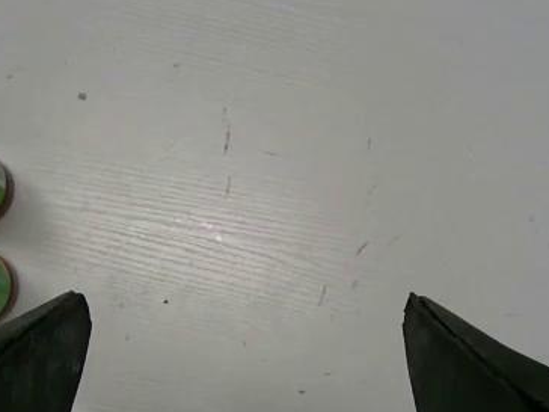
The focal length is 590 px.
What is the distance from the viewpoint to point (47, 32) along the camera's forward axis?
0.452 m

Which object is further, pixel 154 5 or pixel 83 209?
pixel 154 5

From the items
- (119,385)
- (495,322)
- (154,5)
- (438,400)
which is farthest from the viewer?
(154,5)

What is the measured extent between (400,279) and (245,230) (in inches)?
4.69

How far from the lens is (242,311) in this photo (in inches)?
16.44

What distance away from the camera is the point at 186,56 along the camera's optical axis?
0.455 m

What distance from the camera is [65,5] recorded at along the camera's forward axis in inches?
18.01

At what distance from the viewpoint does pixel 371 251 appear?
43.3 centimetres

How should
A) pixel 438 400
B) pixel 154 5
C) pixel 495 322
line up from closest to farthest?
pixel 438 400, pixel 495 322, pixel 154 5

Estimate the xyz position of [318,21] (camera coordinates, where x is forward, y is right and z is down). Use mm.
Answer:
(469, 34, -143)

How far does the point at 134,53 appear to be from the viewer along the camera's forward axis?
453mm

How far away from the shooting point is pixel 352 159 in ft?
1.467

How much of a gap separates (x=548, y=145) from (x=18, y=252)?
40.4cm

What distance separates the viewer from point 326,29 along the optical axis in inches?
18.42

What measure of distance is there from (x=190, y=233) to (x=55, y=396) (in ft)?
0.989

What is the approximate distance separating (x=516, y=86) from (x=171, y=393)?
350mm

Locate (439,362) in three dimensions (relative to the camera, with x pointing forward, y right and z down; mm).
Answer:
(120, 34, 32)

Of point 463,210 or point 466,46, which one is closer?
point 463,210

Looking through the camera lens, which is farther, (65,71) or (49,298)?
(65,71)

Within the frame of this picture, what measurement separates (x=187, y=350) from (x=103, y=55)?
23.0 cm

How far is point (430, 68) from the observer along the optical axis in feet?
1.534

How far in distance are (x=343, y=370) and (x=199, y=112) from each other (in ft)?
0.709

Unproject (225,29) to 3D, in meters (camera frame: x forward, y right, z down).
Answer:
(0.462, -0.038, -0.135)
